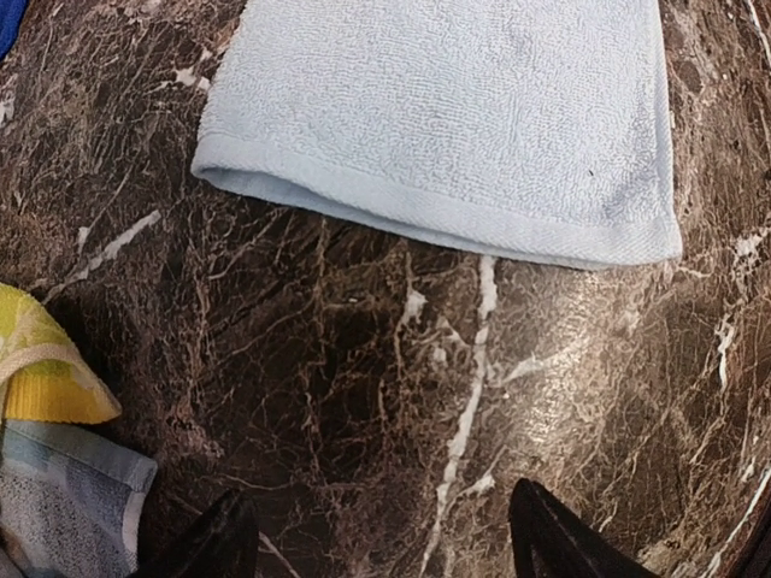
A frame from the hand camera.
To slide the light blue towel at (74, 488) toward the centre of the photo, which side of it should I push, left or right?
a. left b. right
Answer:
a
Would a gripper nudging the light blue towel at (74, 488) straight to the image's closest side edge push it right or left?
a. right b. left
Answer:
b
